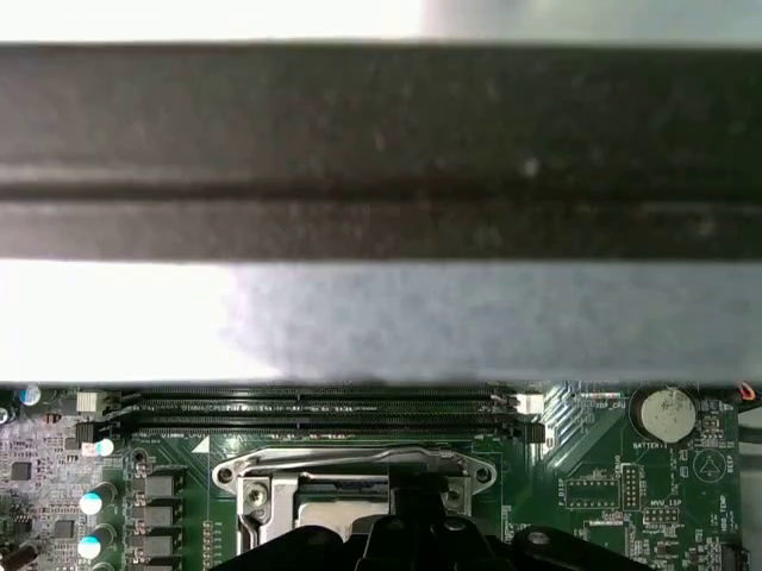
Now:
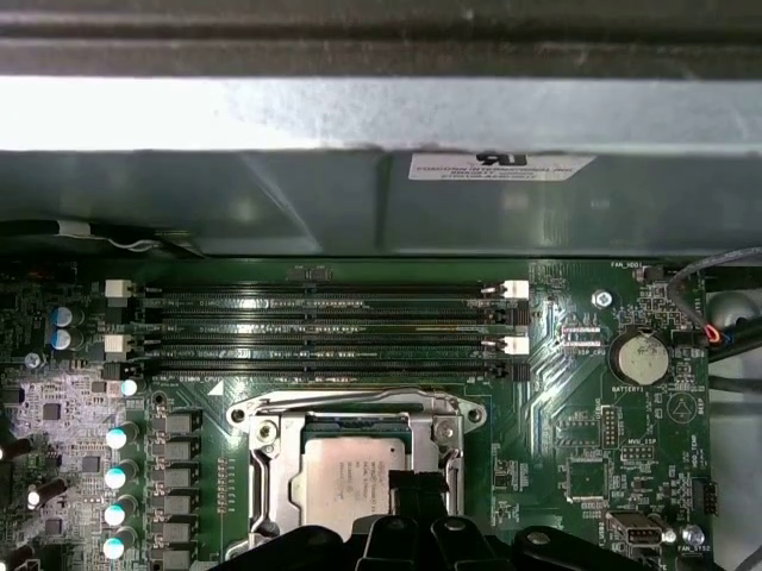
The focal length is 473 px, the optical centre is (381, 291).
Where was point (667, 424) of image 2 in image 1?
[693, 483]
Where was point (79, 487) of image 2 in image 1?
[50, 554]
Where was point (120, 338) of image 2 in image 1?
[94, 396]
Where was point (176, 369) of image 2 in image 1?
[157, 425]
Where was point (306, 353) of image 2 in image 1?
[299, 408]
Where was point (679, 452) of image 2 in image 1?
[706, 515]
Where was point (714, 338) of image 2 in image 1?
[749, 396]
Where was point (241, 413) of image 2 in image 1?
[228, 472]
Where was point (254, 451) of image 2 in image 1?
[242, 516]
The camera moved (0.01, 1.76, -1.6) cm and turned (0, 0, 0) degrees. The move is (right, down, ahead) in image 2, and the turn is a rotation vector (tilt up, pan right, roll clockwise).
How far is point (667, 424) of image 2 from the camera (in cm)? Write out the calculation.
Same point in image 1: (693, 483)
Lens distortion: small
Corrected for the turn = (693, 483) rotated by (0, 0, 0) degrees = (693, 483)
Shift in y = 483 - 424 = 59 px
Pixels from centre = 483 - 291 = 192 px
Depth = (focal length * move down - pixels from centre * move ahead) / shift = (473 * 1.76 - 192 * (-1.6)) / 59 = (832.48 - (-307.2)) / 59 = 1139.68 / 59 = 19.3 cm
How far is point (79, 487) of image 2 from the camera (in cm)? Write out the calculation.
Same point in image 1: (50, 554)
Lens distortion: small
Corrected for the turn = (50, 554) rotated by (0, 0, 0) degrees = (50, 554)
Shift in y = 554 - 487 = 67 px
Pixels from centre = 554 - 291 = 263 px
Depth = (focal length * move down - pixels from centre * move ahead) / shift = (473 * 1.76 - 263 * (-1.6)) / 67 = (832.48 - (-420.8)) / 67 = 1253.28 / 67 = 18.7 cm
